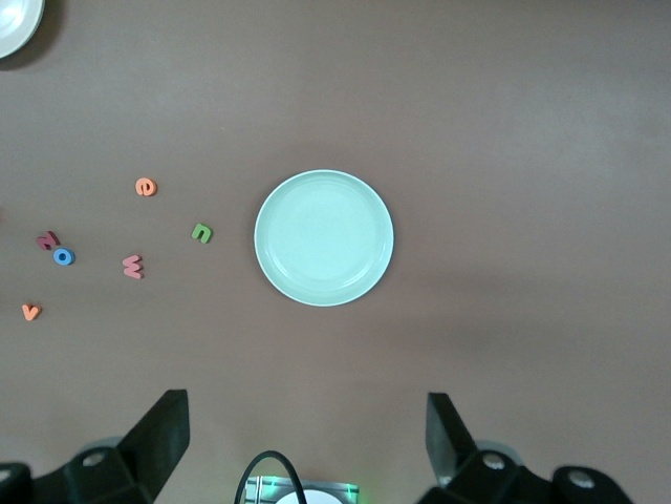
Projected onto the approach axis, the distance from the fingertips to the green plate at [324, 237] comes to 44.0cm.
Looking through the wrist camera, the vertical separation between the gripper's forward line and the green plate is 3.2cm up.
